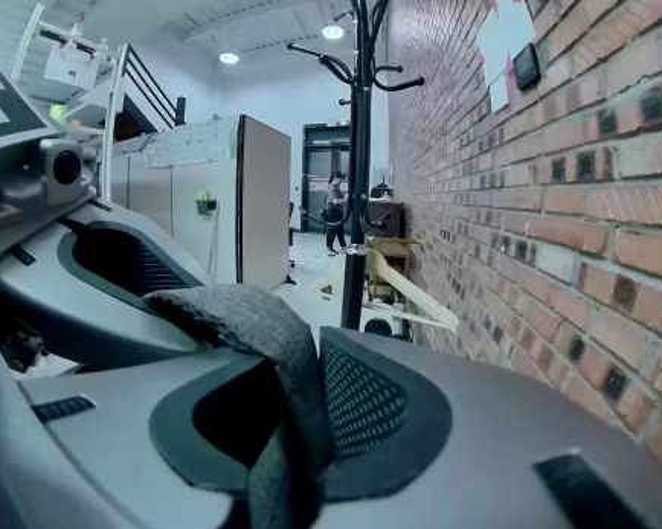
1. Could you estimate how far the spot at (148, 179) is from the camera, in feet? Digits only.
6.3
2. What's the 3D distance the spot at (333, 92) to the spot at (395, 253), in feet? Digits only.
15.1
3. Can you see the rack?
Yes.
